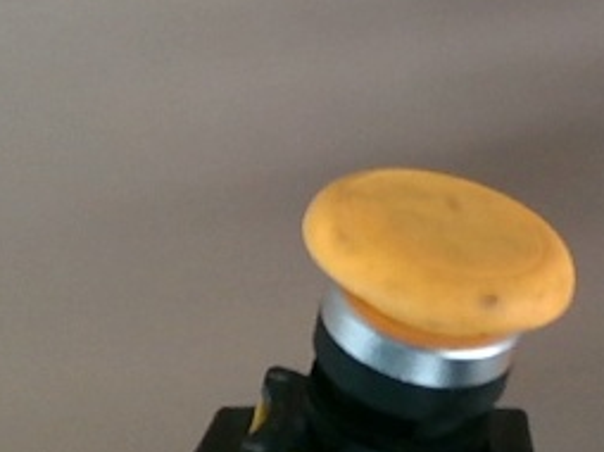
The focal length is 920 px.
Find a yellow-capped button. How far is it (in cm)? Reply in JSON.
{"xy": [438, 258], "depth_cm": 12.5}
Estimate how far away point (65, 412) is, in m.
0.498
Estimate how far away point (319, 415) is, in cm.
13.3
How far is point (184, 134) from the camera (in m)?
0.453
